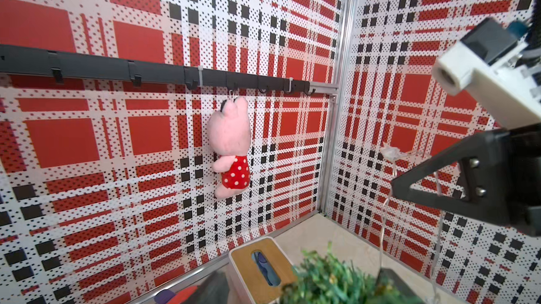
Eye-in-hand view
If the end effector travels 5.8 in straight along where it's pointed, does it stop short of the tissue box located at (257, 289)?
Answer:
Yes.
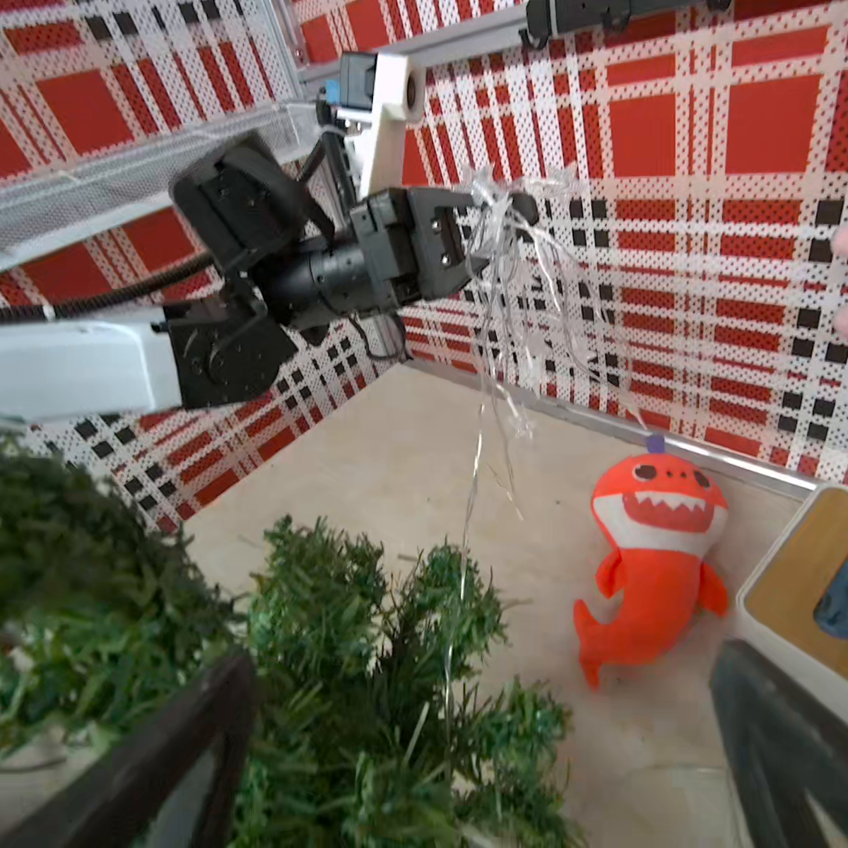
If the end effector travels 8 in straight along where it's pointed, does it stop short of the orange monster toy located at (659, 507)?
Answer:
Yes.
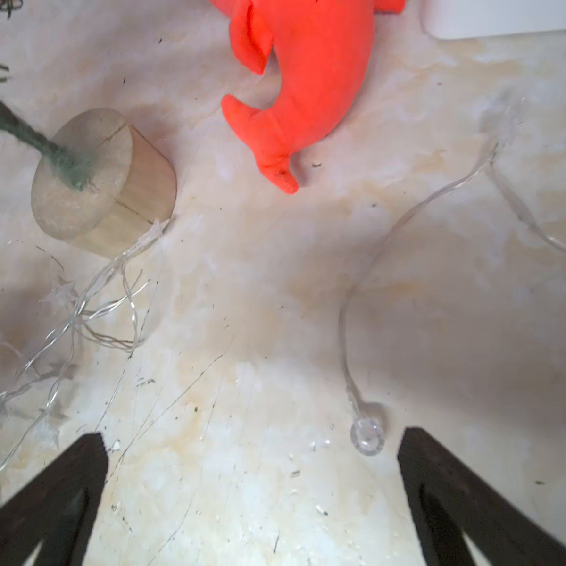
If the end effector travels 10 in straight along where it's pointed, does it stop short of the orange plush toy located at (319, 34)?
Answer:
No.
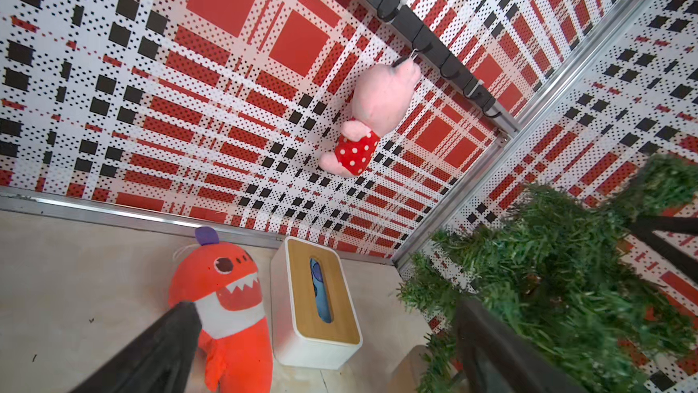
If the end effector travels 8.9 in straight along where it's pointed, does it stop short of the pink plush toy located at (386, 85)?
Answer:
Yes.
